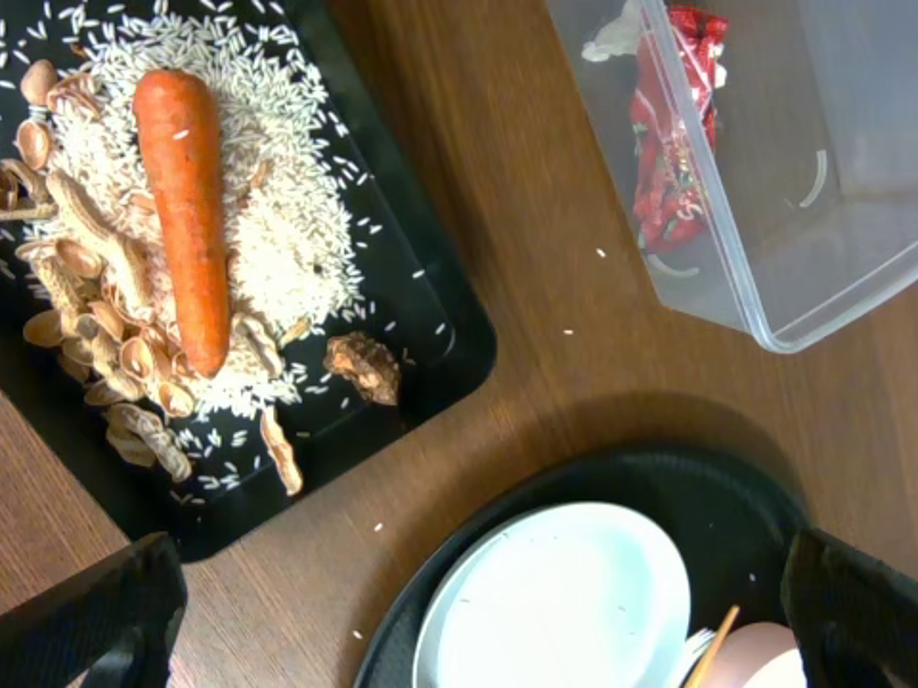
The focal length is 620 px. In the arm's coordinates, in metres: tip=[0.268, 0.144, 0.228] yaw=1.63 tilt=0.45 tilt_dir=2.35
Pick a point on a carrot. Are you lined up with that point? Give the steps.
Carrot: pixel (174, 104)
Where the gripper would land: (326, 338)
Offset right in the image ≈ -0.060 m
Offset up in the image ≈ 0.103 m
Image right, in the arm's axes = (cos(yaw), sin(yaw)) = (cos(1.63), sin(1.63)) = (-0.059, 0.998)
Image up, in the arm's axes = (-sin(yaw), cos(yaw)) = (-0.998, -0.059)
Move = offset right * image right + offset up * image up = -0.060 * (-0.059, 0.998) + 0.103 * (-0.998, -0.059) = (-0.099, -0.066) m
Target = tip + move = (0.268, 0.144) + (-0.099, -0.066) = (0.169, 0.078) m
Length of the move = sqrt((-0.099)^2 + (-0.066)^2) = 0.119 m
Lined up (within 0.02 m)? 0.119 >= 0.02, so no
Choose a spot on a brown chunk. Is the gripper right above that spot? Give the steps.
Brown chunk: pixel (362, 362)
Where the gripper would land: (326, 338)
Offset right in the image ≈ 0.015 m
Offset up in the image ≈ -0.011 m
Image right, in the arm's axes = (cos(yaw), sin(yaw)) = (cos(1.63), sin(1.63)) = (-0.059, 0.998)
Image up, in the arm's axes = (-sin(yaw), cos(yaw)) = (-0.998, -0.059)
Move = offset right * image right + offset up * image up = 0.015 * (-0.059, 0.998) + (-0.011) * (-0.998, -0.059) = (0.010, 0.016) m
Target = tip + move = (0.268, 0.144) + (0.010, 0.016) = (0.278, 0.160) m
Length of the move = sqrt(0.010^2 + 0.016^2) = 0.019 m
Lined up (within 0.02 m)? 0.019 < 0.02, so yes
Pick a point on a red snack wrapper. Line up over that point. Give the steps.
Red snack wrapper: pixel (668, 203)
Where the gripper would land: (326, 338)
Offset right in the image ≈ 0.163 m
Offset up in the image ≈ 0.068 m
Image right, in the arm's axes = (cos(yaw), sin(yaw)) = (cos(1.63), sin(1.63)) = (-0.059, 0.998)
Image up, in the arm's axes = (-sin(yaw), cos(yaw)) = (-0.998, -0.059)
Move = offset right * image right + offset up * image up = 0.163 * (-0.059, 0.998) + 0.068 * (-0.998, -0.059) = (-0.077, 0.159) m
Target = tip + move = (0.268, 0.144) + (-0.077, 0.159) = (0.191, 0.303) m
Length of the move = sqrt((-0.077)^2 + 0.159^2) = 0.177 m
Lined up before moving (within 0.02 m)? 0.177 >= 0.02, so no
